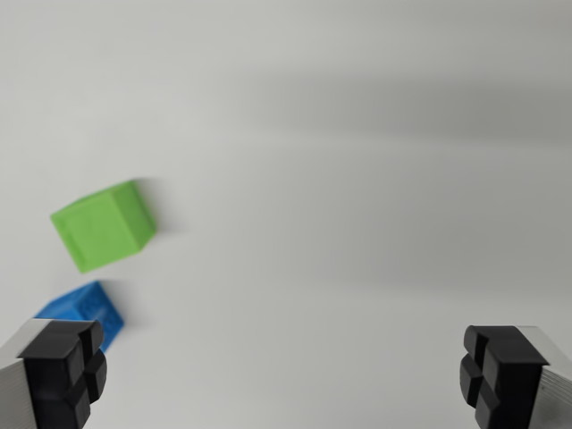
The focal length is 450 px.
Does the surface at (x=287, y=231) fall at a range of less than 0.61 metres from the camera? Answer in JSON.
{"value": true}
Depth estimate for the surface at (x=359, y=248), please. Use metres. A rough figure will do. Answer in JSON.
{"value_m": 0.43}
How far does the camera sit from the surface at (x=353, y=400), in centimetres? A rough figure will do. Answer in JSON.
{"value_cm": 47}
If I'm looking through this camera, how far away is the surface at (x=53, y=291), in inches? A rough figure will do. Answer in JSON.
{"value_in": 17}
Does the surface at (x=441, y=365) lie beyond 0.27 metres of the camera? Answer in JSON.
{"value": true}
